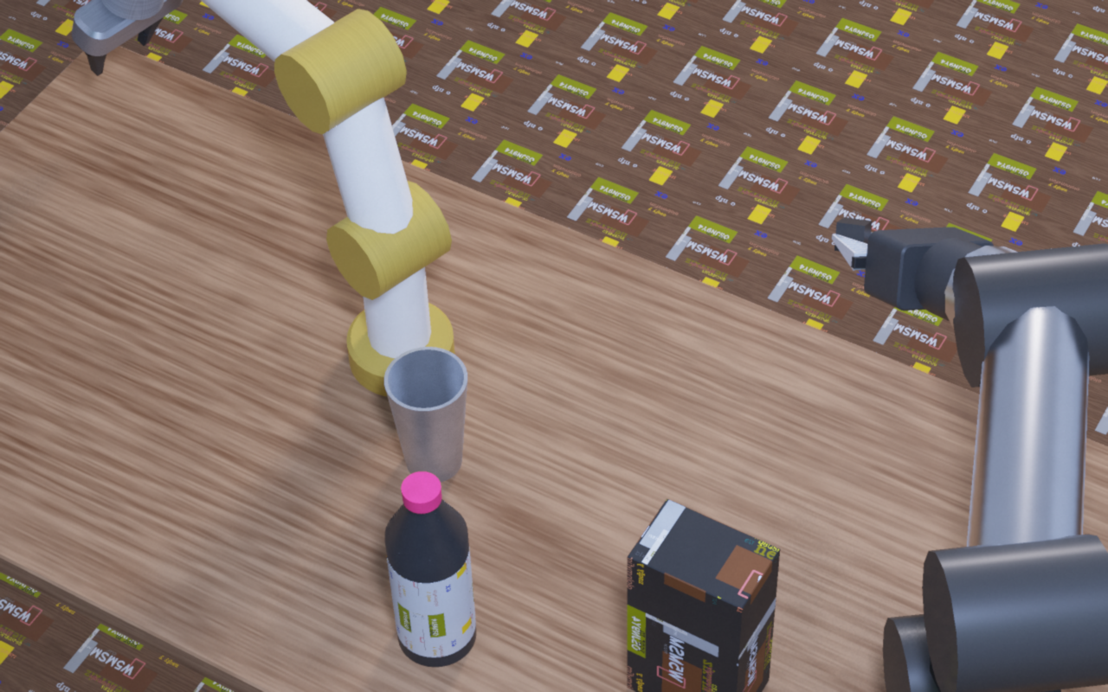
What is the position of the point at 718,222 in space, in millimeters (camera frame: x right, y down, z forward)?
(245, -184, 3524)

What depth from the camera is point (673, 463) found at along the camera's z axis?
6.708 feet

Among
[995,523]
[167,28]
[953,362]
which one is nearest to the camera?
[995,523]

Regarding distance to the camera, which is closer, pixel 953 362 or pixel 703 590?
pixel 703 590

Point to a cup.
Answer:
[428, 409]

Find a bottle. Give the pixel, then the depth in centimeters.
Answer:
(430, 575), 181.7 centimeters

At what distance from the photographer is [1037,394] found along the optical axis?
5.423 feet

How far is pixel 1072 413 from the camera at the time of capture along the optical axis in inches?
65.04

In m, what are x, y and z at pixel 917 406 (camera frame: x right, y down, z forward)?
(0.321, 0.054, 2.079)

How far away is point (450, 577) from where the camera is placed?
1.828 meters

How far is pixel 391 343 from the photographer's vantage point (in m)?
2.069

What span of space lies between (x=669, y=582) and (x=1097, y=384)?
1697mm

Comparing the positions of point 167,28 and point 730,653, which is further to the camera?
point 167,28

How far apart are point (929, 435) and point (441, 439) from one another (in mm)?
428

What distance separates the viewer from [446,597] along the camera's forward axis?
72.59 inches

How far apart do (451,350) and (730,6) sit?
186.4cm

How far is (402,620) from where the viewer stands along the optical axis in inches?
74.10

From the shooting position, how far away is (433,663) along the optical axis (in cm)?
191.1

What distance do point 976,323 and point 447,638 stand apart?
0.492 meters
